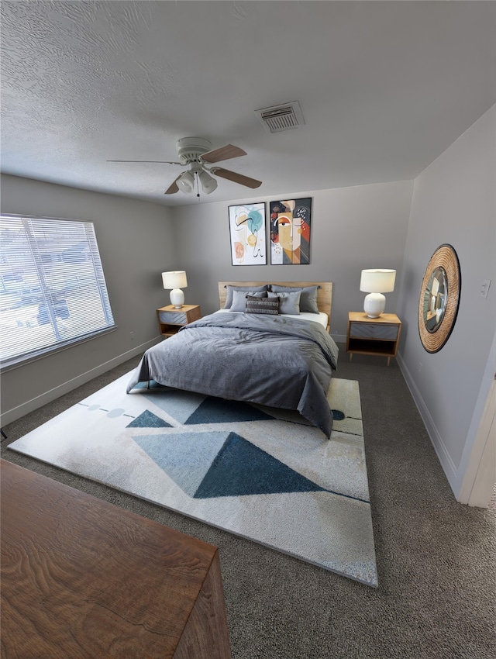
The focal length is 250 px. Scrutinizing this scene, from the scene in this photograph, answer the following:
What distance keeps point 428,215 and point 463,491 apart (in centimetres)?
250

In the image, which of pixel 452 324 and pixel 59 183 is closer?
pixel 452 324

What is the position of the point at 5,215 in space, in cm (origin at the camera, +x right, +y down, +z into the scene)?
(-234, -109, 241)

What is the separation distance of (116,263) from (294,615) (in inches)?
156

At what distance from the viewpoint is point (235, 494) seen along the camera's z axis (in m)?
1.68

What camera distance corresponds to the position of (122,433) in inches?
89.8

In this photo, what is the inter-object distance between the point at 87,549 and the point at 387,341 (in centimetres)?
377

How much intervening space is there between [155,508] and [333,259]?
146 inches

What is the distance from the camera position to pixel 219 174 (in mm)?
2096

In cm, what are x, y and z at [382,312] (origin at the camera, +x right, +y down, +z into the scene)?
(197, -24, 367)

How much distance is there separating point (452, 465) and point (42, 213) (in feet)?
14.3

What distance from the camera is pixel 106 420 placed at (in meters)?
2.46

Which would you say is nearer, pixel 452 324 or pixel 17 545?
pixel 17 545

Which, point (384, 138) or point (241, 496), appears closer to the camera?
point (241, 496)

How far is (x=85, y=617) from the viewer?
53 centimetres

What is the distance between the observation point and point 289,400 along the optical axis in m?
2.25

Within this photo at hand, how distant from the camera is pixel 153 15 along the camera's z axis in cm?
91

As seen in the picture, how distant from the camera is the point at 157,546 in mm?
649

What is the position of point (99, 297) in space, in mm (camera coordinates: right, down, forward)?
(-2018, -437, 3408)

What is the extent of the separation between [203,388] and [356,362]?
2.17m

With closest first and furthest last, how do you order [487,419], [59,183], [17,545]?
[17,545] → [487,419] → [59,183]

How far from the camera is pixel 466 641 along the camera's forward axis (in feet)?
3.45

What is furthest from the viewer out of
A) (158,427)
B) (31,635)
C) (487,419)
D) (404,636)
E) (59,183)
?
(59,183)
